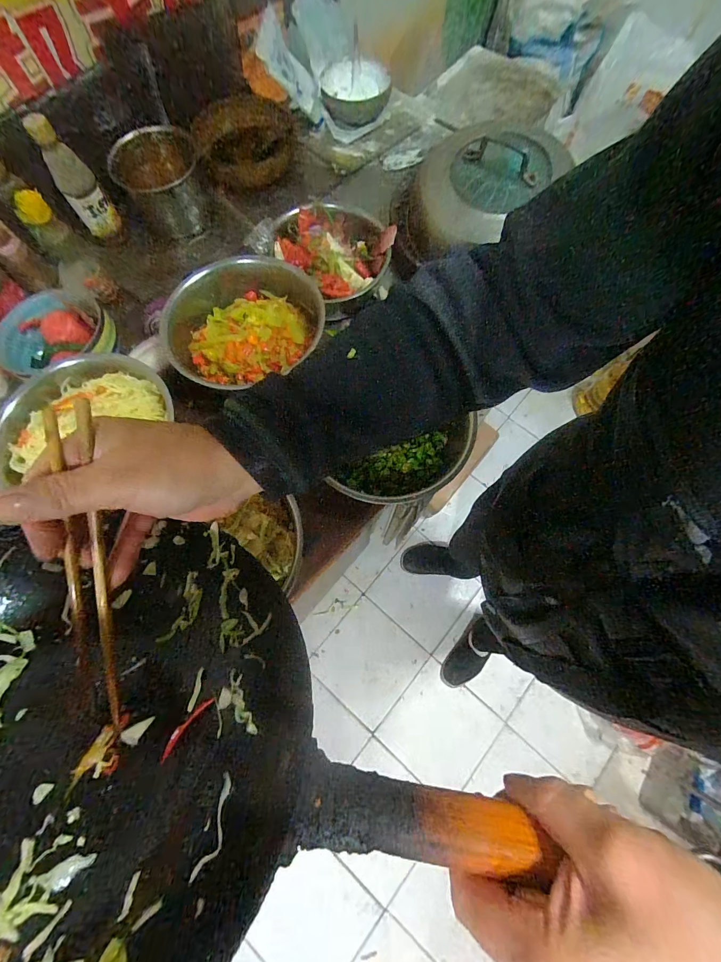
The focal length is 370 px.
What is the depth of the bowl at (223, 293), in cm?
53.2
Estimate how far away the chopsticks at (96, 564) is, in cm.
23.8
